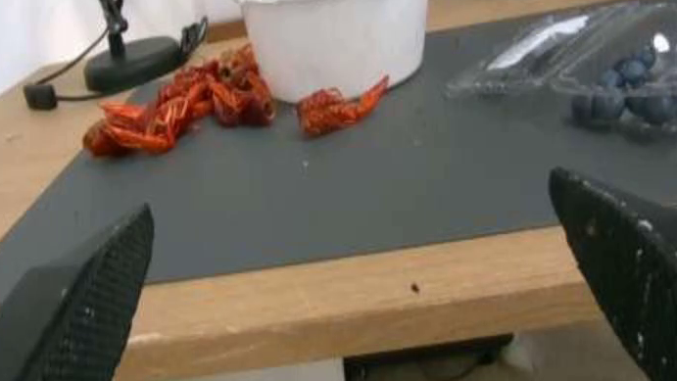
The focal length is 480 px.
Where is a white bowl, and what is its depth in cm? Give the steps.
Position in the image: (336, 20)
Endpoints: (252, 45), (427, 7)
Apparent size = √((427 - 252)² + (45 - 7)²) = 179 px
Real size ≈ 18.0 cm
Distance from the camera = focal length · real size / apparent size = 480 · 18.0 / 179 = 48.3 cm
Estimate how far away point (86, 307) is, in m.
0.086
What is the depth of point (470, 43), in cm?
56.7
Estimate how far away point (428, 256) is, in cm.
27.5
